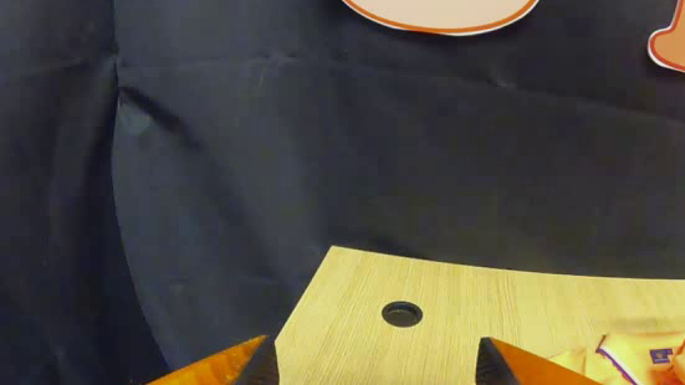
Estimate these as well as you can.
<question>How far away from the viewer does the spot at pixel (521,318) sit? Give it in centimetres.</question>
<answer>50.5 cm.</answer>
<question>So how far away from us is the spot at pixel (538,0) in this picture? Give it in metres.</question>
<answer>0.378 m.</answer>
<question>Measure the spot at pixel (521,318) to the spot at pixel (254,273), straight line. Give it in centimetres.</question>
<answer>43.7 cm.</answer>
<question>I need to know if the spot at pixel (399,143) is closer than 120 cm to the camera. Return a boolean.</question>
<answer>True</answer>
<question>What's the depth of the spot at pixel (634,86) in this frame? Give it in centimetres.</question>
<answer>38.8 cm.</answer>
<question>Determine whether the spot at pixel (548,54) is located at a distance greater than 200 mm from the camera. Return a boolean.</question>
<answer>True</answer>
